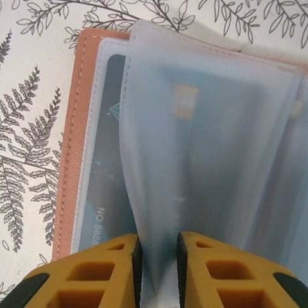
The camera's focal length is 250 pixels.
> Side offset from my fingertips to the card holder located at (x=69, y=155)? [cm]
left by 3.7 centimeters
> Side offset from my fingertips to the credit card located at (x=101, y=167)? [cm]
left by 2.2 centimeters
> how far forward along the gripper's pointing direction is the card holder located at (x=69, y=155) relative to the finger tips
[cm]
about 2.3 centimeters
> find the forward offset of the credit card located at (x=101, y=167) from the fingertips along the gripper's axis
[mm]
about 14 millimeters
